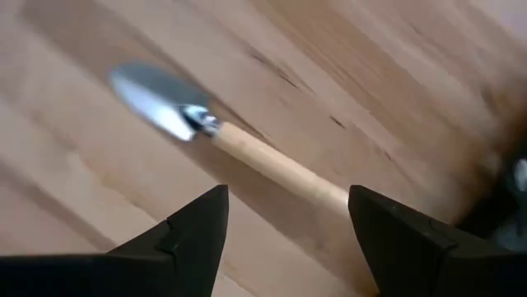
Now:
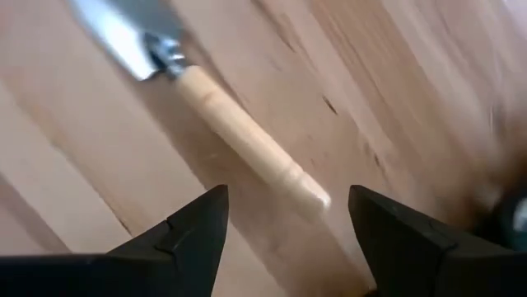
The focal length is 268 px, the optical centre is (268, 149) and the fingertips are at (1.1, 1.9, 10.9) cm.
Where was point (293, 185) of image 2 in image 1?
[324, 196]
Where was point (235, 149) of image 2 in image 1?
[272, 179]
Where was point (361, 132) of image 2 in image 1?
[368, 136]
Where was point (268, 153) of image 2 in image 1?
[297, 176]
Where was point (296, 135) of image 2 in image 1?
[316, 153]
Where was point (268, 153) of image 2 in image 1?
[296, 176]
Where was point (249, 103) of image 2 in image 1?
[272, 137]
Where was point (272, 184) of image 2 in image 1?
[306, 198]
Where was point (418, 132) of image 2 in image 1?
[418, 124]
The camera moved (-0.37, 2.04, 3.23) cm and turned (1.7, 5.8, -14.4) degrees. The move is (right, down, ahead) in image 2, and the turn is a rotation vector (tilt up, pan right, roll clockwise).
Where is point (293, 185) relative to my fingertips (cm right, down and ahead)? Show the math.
Match in image 1: (324, 196)
Lens distortion: small
With the camera's turn undone = (324, 196) rotated by (-1.7, -5.8, 14.4) degrees = (282, 212)
Shift in y = 212 - 185 = 27 px
Pixels from centre = 212 - 149 = 63 px
Depth = (focal length · move down - pixels from centre · move ahead) / shift = (268 · 2.04 - 63 · 3.23) / 27 = (546.72 - 203.49) / 27 = 343.23 / 27 = 12.7 cm
Right of the camera = (x - centre x) · depth / focal length = (293 - 268) · 12.7 / 268 = 1.2 cm
Down from the camera = (y - centre y) · depth / focal length = (185 - 149) · 12.7 / 268 = 1.7 cm
Offset = (right, down, depth) - fingertips = (1.2, 1.7, 12.7) - (1.1, 1.9, 10.9) = (0.1, -0.2, 1.8) cm
Between the fingers? no
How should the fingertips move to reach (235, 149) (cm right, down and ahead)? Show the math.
Match in image 1: (272, 179)
Lens distortion: small
With the camera's turn undone = (272, 179) rotated by (-1.7, -5.8, 14.4) degrees = (236, 184)
Shift in y = 184 - 149 = 35 px
Pixels from centre = 184 - 149 = 35 px
Depth = (focal length · move down - pixels from centre · move ahead) / shift = (268 · 2.04 - 35 · 3.23) / 35 = (546.72 - 113.05) / 35 = 433.67 / 35 = 12.4 cm
Right of the camera = (x - centre x) · depth / focal length = (235 - 268) · 12.4 / 268 = -1.5 cm
Down from the camera = (y - centre y) · depth / focal length = (149 - 149) · 12.4 / 268 = 0.0 cm
Offset = (right, down, depth) - fingertips = (-1.5, 0.0, 12.4) - (1.1, 1.9, 10.9) = (-2.6, -1.9, 1.5) cm
Between the fingers? no
